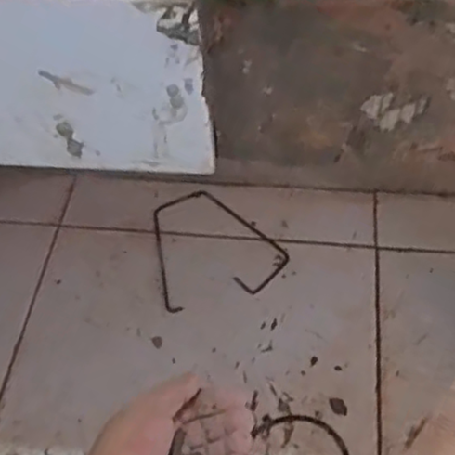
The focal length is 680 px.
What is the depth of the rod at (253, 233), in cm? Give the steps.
Endpoints: (155, 251), (287, 251)
Real size ≈ 20.6 cm
Apparent size = 287 - 155 = 132 px
Distance from the camera = focal length * real size / apparent size = 680 * 20.6 / 132 = 106.1 cm
